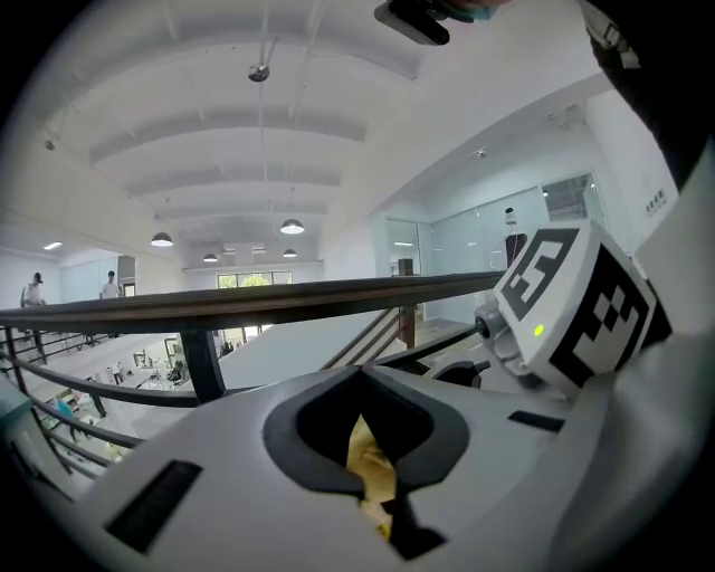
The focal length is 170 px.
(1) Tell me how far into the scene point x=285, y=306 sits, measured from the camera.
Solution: approx. 30.7 centimeters
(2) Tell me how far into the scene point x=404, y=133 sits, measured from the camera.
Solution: approx. 161.1 centimeters
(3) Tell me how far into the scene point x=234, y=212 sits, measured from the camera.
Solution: approx. 354.6 centimeters
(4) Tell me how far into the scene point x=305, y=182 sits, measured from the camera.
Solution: approx. 331.7 centimeters
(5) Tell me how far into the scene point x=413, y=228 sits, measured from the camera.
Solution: approx. 365.5 centimeters
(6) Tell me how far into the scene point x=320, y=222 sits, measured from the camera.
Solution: approx. 493.5 centimeters
